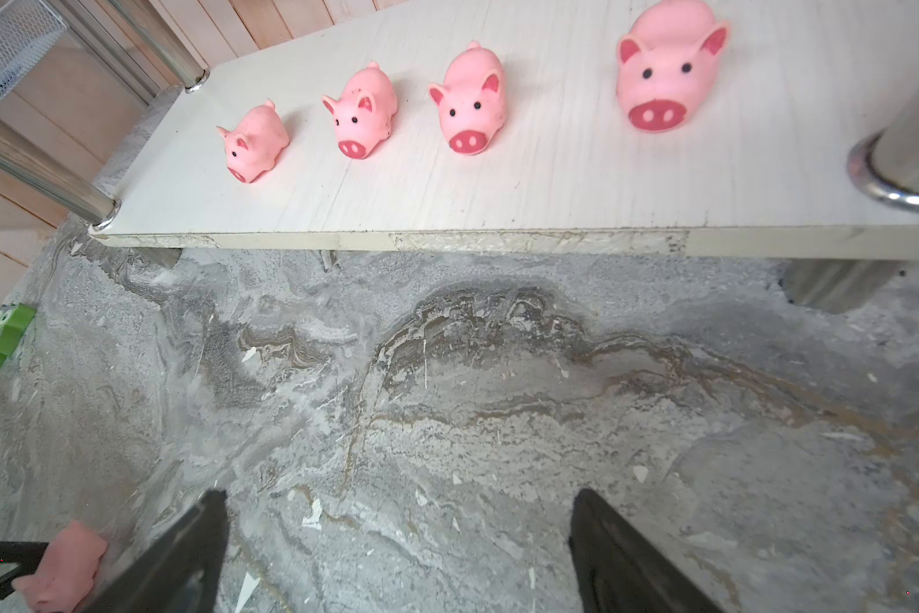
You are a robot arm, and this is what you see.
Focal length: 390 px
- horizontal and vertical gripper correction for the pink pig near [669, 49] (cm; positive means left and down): [-9.4, -9.8]
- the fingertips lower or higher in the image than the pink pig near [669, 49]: lower
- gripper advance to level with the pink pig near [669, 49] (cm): 9.7
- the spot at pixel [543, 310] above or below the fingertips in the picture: above
